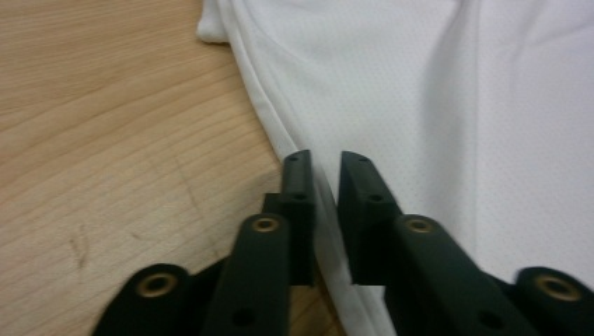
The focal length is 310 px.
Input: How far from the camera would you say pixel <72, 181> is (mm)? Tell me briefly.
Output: The distance from the camera to pixel <72, 181> is 109mm.
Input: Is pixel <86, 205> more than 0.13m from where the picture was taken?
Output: no
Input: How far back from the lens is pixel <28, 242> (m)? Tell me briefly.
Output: The distance from the camera to pixel <28, 242> is 0.098m.
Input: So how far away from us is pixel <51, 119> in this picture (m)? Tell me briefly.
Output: The depth of pixel <51, 119> is 0.121m.
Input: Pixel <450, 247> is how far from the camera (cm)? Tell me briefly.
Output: The depth of pixel <450, 247> is 6.2cm.
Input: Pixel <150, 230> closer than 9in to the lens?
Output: yes
